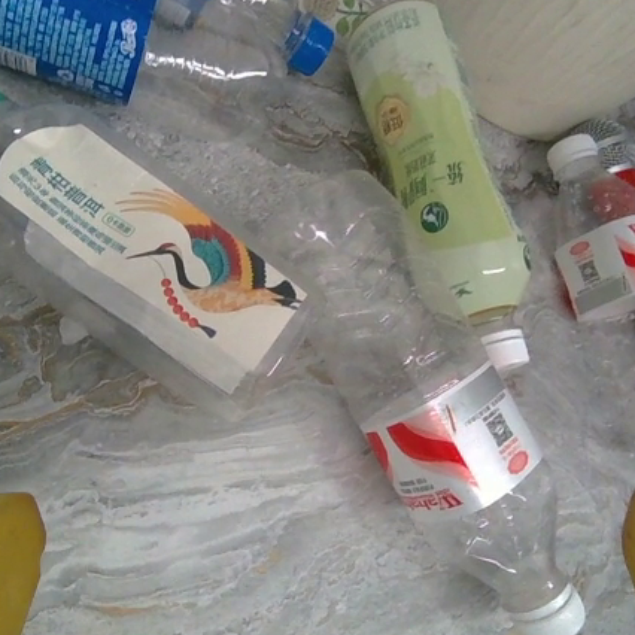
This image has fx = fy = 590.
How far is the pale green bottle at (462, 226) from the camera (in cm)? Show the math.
Physical span ≈ 21.5 cm
Opposite edges: (381, 9), (515, 368)
Span in pixels = √((515 - 381)² + (368 - 9)²) = 383 px
Depth = focal length · physical span / span in pixels = 590 · 21.5 / 383 = 33.1 cm
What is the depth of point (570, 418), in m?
0.360
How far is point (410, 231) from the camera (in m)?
0.269
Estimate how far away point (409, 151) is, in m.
0.321
